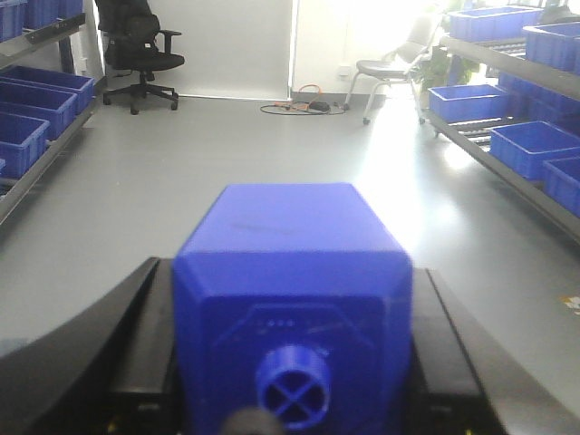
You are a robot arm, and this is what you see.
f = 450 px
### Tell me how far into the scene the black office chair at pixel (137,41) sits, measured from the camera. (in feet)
about 11.0 ft

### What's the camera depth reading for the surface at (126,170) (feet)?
about 8.2 ft

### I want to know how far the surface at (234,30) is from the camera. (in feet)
about 12.0 ft

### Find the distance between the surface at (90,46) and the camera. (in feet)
about 11.1 ft

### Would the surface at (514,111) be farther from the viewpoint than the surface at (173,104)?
no

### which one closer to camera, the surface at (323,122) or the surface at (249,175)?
the surface at (249,175)

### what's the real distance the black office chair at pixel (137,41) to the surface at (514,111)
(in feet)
about 8.8 ft

